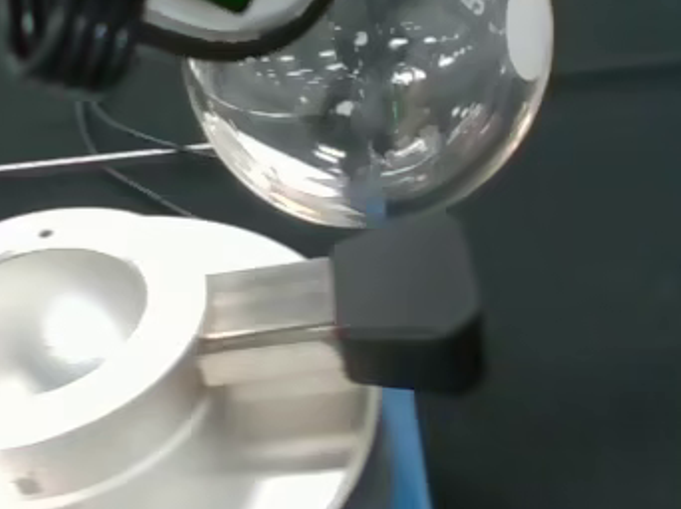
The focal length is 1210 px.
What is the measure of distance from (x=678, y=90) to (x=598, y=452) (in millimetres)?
201

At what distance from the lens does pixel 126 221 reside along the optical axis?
28.4 cm

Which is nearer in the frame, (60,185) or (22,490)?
(22,490)

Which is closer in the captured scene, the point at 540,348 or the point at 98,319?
the point at 98,319

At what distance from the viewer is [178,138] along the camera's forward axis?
52.3 centimetres

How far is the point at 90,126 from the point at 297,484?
318 mm

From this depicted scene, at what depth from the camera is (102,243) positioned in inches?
10.96

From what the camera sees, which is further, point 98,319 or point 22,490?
point 98,319

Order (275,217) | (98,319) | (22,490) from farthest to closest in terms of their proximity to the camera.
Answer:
(275,217)
(98,319)
(22,490)

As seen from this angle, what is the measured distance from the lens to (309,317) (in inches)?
10.09

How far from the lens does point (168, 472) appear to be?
0.254m

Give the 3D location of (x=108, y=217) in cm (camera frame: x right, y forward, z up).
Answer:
(-5.5, 28.6, 0.9)

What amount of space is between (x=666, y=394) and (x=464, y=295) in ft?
0.529

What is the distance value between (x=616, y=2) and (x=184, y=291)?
369 millimetres

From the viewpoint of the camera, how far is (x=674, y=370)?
39.3cm

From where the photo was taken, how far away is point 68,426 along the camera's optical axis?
0.236 m

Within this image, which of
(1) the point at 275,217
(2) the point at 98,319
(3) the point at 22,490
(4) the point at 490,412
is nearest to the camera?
(3) the point at 22,490

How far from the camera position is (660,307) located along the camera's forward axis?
41.6cm

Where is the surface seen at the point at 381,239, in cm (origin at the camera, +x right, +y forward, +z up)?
(0.9, 27.0, 0.3)

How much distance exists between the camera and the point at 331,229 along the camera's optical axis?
464 millimetres

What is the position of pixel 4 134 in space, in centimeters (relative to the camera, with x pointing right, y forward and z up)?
(-14.9, 53.8, 5.4)

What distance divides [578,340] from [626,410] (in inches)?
1.33

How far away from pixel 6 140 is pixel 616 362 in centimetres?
28.6
